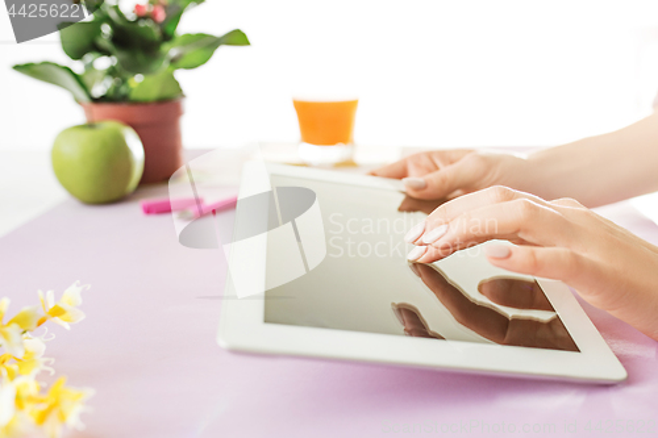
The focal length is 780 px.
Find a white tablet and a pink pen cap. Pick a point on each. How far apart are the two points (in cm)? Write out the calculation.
White tablet: pixel (384, 296), depth ≈ 44.9 cm
Pink pen cap: pixel (169, 204), depth ≈ 66.0 cm
Difference across the image ≈ 17.6 cm
Depth difference = 66.0 - 44.9 = 21.1 cm
Distance = √(difference across the image² + depth difference²) = √(17.6² + 21.1²) = 27.5 cm
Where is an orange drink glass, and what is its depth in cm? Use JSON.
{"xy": [325, 129], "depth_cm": 75.1}
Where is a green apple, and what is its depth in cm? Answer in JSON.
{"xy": [99, 161], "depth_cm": 64.9}
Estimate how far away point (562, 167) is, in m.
0.634
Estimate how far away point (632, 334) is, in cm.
47.1
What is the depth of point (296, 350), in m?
0.398
